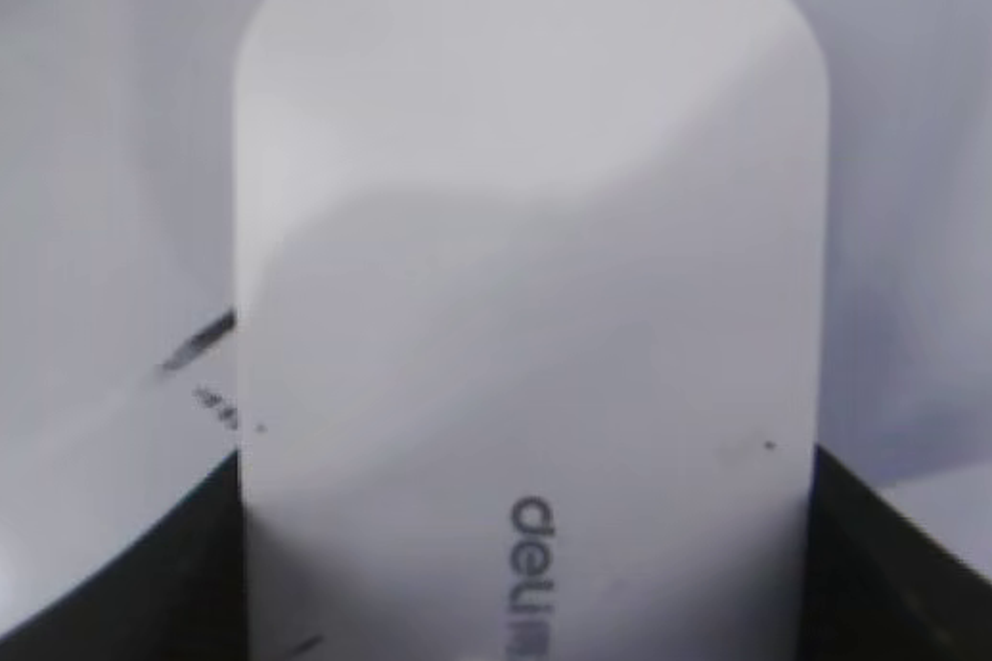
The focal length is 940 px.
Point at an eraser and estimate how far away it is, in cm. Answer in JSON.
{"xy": [529, 219], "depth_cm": 9.9}
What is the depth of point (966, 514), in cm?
14.2
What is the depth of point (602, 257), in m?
0.100
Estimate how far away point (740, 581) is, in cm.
10.5
